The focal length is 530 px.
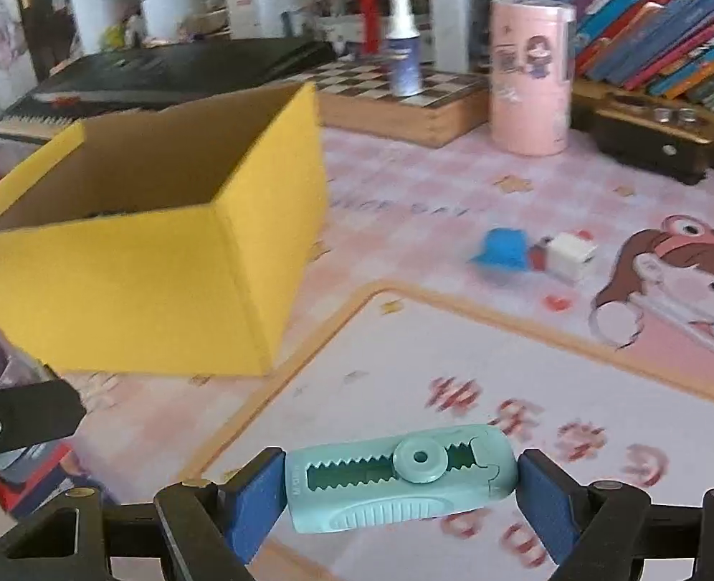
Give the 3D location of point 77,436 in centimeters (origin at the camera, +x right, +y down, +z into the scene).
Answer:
(-17.7, 8.7, 29.5)

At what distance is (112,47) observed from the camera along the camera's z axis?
1270 mm

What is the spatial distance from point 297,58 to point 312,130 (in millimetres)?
409

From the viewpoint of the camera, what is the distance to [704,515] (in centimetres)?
6.9

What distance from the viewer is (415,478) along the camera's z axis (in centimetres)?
12.4

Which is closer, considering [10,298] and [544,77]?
[10,298]

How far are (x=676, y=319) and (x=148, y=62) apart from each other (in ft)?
3.45

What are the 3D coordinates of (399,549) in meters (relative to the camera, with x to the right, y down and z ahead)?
(0.018, 0.116, 0.222)

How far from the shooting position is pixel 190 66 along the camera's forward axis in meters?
0.87

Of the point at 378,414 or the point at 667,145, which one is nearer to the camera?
the point at 378,414

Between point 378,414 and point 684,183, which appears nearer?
point 378,414

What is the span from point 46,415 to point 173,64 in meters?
0.94

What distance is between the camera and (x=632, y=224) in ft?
1.35

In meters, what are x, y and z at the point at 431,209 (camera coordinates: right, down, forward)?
(0.063, -0.070, 0.456)

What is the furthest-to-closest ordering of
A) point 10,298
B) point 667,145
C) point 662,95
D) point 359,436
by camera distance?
point 662,95
point 667,145
point 10,298
point 359,436

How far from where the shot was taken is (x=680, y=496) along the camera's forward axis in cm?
21.7

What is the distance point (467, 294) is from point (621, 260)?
0.425ft

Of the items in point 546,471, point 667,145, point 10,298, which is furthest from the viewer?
point 667,145

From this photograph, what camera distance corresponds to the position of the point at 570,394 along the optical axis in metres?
0.28

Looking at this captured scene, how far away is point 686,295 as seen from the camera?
13.13 inches

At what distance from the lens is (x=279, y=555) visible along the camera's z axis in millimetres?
225

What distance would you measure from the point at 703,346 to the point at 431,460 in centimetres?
26.5

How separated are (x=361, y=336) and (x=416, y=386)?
5.5 cm
